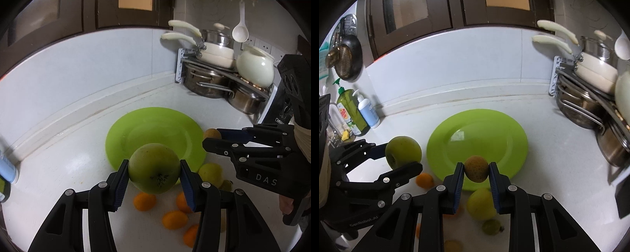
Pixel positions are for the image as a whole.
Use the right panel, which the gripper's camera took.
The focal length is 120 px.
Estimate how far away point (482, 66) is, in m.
0.346
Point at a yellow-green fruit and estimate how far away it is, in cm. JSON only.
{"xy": [481, 203], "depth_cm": 14.0}
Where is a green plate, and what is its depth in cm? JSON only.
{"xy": [477, 143], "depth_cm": 26.6}
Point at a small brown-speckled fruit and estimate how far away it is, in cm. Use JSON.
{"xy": [476, 168], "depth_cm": 11.2}
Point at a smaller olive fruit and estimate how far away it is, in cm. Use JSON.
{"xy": [491, 226], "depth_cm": 13.0}
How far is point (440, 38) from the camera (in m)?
0.264
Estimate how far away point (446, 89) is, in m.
0.391
